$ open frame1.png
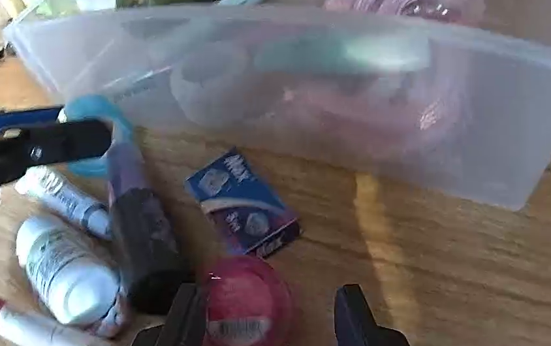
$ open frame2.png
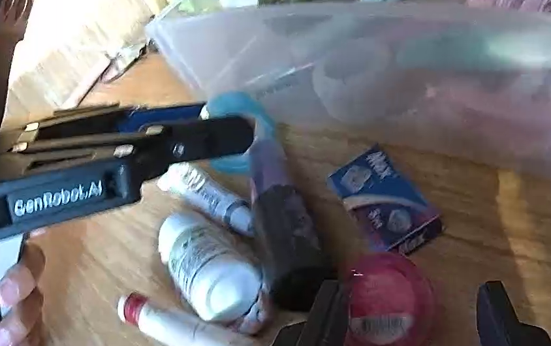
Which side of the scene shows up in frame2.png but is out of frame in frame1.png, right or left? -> left
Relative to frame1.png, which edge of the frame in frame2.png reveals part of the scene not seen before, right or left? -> left
